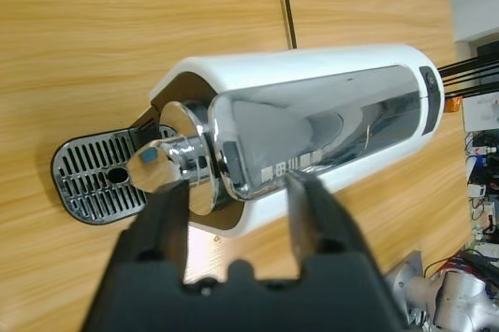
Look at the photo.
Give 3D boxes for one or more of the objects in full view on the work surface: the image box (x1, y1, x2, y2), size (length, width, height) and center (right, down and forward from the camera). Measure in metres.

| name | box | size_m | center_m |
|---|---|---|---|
| white coffee machine | [53, 45, 444, 236] | [0.244, 0.094, 0.218] | [-0.022, -0.015, 0.238] |

